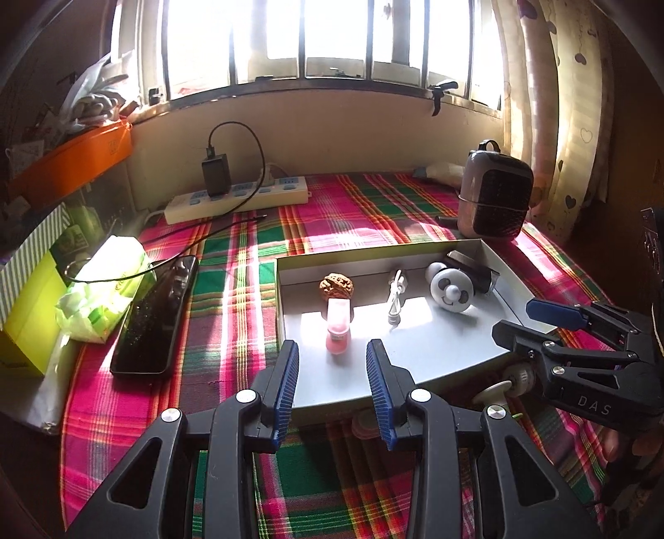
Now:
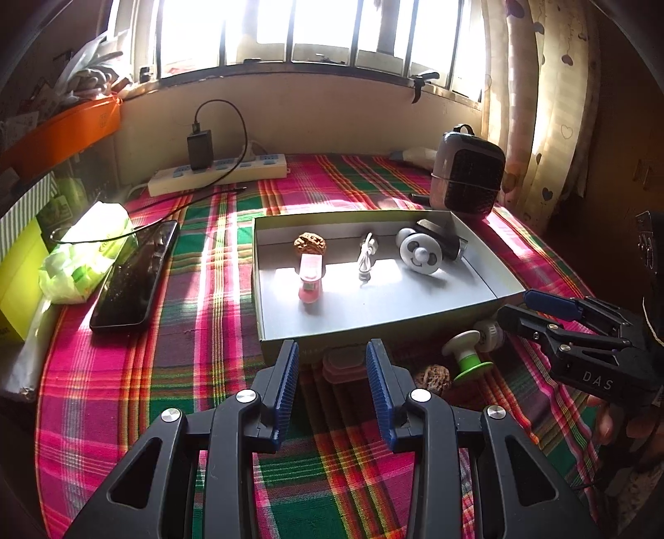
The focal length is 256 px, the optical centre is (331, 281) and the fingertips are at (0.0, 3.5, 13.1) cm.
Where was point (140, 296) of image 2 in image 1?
[161, 341]
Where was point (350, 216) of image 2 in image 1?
[378, 251]
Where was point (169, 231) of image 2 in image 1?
[187, 268]
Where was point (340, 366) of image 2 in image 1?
[370, 427]
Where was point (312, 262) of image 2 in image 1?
[339, 308]
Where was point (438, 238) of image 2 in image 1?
[469, 271]
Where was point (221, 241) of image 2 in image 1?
[243, 280]
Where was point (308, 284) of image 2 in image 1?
[335, 334]
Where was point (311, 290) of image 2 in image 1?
[339, 340]
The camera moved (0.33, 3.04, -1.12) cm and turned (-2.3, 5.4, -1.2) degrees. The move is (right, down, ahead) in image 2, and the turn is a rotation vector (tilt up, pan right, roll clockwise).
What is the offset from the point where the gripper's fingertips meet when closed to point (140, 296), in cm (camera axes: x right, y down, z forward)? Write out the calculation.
Same point in image 1: (161, 341)
Lens distortion: too large to triangulate
Depth by eye ≈ 18.5 cm
Right of the camera ≈ -17.3 cm
Down from the camera ≈ 1.3 cm
Offset = (right, down, depth) - fingertips = (-17.3, 1.3, 18.5) - (0.0, 3.5, 13.1) = (-17.3, -2.2, 5.4) cm
Between the fingers? no
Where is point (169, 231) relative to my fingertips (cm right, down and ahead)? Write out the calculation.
Same point in image 1: (187, 268)
Lens distortion: too large to triangulate
Depth by eye ≈ 25.2 cm
Right of the camera ≈ -19.0 cm
Down from the camera ≈ -5.8 cm
Offset = (right, down, depth) - fingertips = (-19.0, -5.8, 25.2) - (0.0, 3.5, 13.1) = (-19.0, -9.3, 12.1) cm
Between the fingers? no
